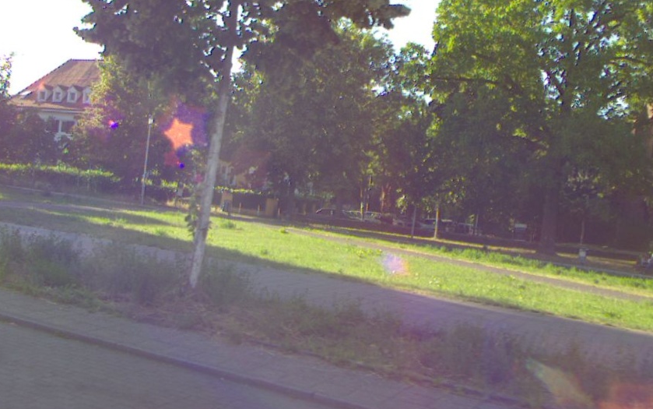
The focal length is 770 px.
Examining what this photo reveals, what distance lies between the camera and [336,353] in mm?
7293

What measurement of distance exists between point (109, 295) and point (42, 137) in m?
50.5

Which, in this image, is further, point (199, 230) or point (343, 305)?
point (343, 305)

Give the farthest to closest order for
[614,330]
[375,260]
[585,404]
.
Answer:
[375,260]
[614,330]
[585,404]

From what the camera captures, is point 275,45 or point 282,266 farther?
point 282,266

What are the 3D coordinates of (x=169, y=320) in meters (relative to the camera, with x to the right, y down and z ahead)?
(-1.69, 1.19, 8.03)

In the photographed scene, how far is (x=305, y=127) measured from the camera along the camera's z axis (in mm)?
43808

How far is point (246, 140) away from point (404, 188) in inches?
356

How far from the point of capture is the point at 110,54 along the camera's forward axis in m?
9.40

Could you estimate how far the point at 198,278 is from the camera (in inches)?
352

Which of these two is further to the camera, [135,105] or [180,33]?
[135,105]

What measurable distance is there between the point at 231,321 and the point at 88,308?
1605mm

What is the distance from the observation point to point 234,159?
144ft

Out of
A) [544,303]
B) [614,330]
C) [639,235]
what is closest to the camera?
[614,330]

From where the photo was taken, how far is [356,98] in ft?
144

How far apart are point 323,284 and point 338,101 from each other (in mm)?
33818

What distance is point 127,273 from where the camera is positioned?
8.98 meters

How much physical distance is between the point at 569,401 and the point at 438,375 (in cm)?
112

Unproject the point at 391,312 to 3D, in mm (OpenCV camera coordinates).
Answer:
(880, 1438, 10736)

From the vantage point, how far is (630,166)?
38552 mm

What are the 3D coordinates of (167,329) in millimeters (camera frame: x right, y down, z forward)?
(-1647, 1238, 7787)

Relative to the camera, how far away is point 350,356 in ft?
24.4

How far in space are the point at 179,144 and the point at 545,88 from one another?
22.5m
